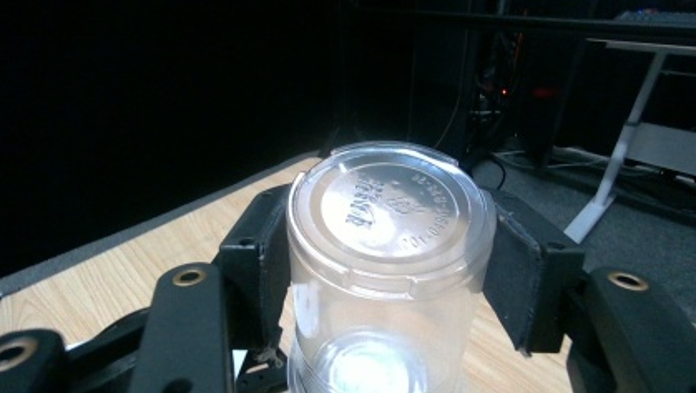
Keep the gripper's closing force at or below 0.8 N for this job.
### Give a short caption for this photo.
Robot gripper around a clear plastic container

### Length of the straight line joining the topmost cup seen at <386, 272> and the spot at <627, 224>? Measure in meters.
around 1.80 m

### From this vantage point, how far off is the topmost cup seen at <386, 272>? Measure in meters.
around 0.08 m

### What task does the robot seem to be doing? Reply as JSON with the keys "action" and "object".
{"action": "gripping", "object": "clear plastic container"}

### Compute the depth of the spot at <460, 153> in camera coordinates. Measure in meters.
around 1.66 m

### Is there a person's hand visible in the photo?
No

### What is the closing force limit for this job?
0.8 N

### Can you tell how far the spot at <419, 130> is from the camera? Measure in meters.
around 1.62 m

